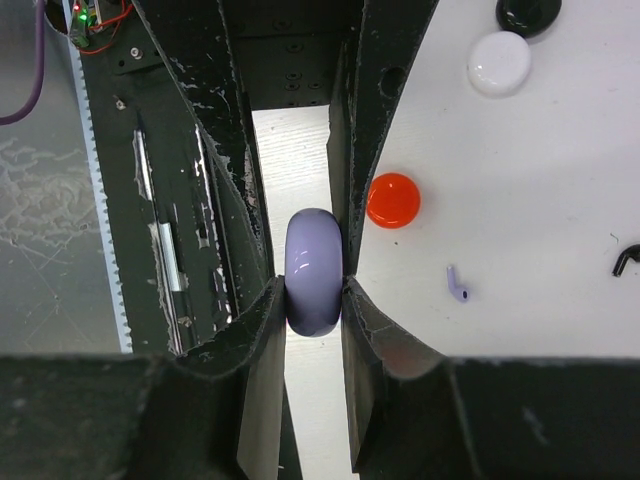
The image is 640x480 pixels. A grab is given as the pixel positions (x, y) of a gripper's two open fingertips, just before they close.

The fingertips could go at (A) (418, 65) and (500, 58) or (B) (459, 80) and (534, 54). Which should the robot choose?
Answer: B

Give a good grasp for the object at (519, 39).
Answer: [[459, 46], [533, 88]]

